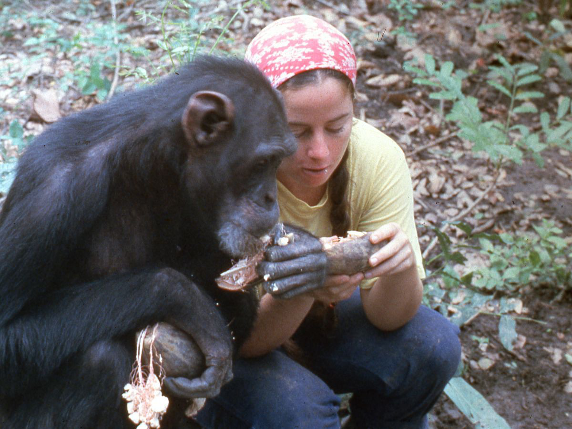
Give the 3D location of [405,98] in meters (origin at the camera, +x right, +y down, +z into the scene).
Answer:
(1.01, -0.98, 5.84)

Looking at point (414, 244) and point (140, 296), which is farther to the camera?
point (414, 244)

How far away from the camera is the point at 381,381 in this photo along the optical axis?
10.1 ft

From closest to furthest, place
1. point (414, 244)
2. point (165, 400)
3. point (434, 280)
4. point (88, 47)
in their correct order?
point (165, 400) < point (414, 244) < point (434, 280) < point (88, 47)

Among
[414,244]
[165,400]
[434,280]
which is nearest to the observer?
[165,400]

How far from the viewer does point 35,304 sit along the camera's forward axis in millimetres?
2447

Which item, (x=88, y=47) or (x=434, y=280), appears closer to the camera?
(x=434, y=280)

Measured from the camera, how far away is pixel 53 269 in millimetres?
2436

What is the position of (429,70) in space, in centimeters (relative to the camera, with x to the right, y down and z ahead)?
(93, -93, 449)

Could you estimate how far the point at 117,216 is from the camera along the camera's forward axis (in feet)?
8.50

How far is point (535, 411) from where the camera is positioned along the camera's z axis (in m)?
3.77

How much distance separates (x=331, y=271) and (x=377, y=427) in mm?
1092

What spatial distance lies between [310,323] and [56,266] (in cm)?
121

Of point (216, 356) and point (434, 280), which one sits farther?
point (434, 280)

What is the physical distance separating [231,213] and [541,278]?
8.89ft

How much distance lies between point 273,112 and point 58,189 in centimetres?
79

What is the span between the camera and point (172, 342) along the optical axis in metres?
2.42

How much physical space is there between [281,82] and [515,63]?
452 centimetres

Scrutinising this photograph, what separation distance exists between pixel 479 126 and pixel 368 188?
4.99 feet

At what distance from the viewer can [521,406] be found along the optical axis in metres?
3.78

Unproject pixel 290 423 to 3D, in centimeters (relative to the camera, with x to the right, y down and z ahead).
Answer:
(2, 83, 276)

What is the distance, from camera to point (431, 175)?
534 cm

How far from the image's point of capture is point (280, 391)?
9.26 ft
